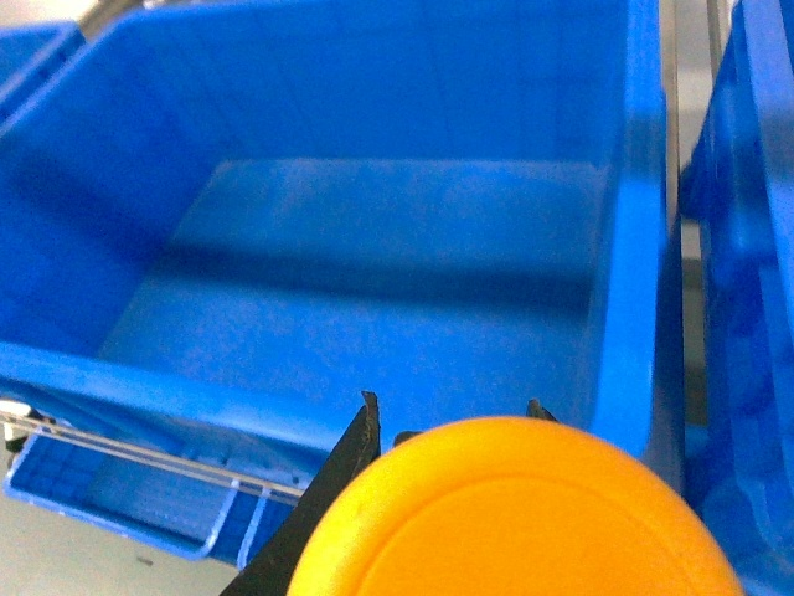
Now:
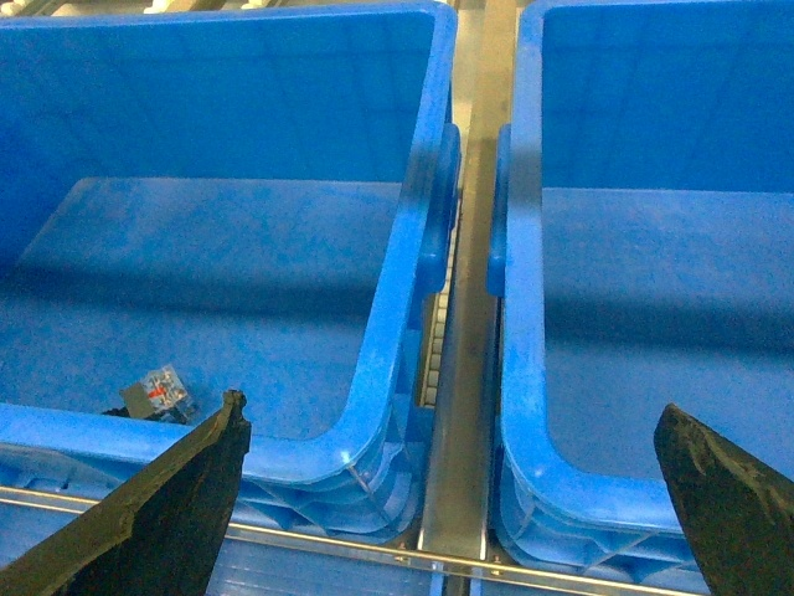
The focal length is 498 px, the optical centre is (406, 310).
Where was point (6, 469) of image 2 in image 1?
[174, 441]
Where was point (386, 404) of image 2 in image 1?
[648, 414]
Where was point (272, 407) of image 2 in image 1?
[424, 397]
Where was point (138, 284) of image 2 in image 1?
[280, 266]
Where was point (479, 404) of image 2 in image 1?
[663, 408]
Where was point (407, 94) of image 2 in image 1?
[576, 61]
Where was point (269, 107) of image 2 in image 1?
[419, 81]
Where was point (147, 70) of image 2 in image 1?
[298, 48]
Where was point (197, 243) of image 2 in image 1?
[336, 225]
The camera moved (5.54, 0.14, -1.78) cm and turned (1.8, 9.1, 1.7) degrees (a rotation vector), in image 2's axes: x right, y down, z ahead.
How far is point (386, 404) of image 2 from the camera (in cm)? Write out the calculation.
Match in image 1: (648, 414)
Lens distortion: small
With the camera's turn undone = (648, 414) rotated by (-1.8, -9.1, -1.7) degrees = (561, 418)
Parallax in x = 561 − 386 = 175 px
Pixels from centre = 561 − 406 = 155 px
Depth = (focal length × move right − pixels from centre × move ahead) ÷ parallax = (498 × 5.54 − 155 × (-1.78)) ÷ 175 = (2758.92 − (-275.9)) ÷ 175 = 3034.82 ÷ 175 = 17.3 cm
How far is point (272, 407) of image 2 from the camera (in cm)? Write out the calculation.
Match in image 1: (424, 397)
Lens distortion: small
With the camera's turn undone = (424, 397) rotated by (-1.8, -9.1, -1.7) degrees = (347, 414)
Parallax in x = 347 − 272 = 75 px
Pixels from centre = 347 − 406 = -59 px
Depth = (focal length × move right − pixels from centre × move ahead) ÷ parallax = (498 × 5.54 − (-59) × (-1.78)) ÷ 75 = (2758.92 − 105.02) ÷ 75 = 2653.9 ÷ 75 = 35.4 cm
